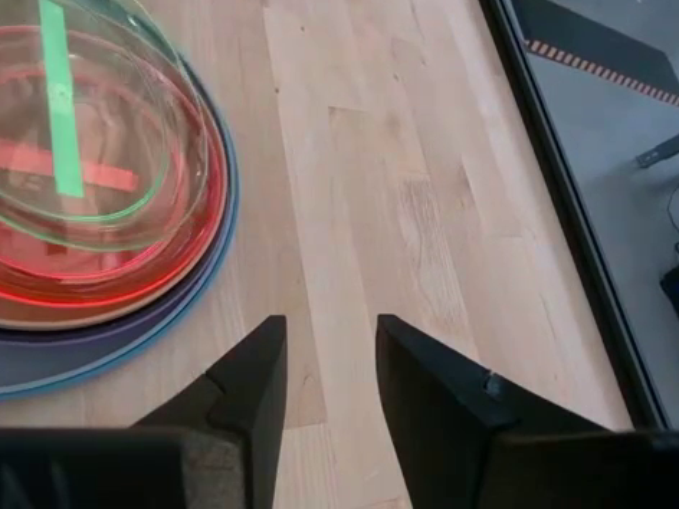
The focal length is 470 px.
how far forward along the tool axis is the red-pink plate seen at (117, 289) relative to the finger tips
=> 4.5 inches.
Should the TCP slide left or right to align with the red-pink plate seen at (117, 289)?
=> Left.
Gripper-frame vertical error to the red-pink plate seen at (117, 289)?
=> Down 1.6 inches.
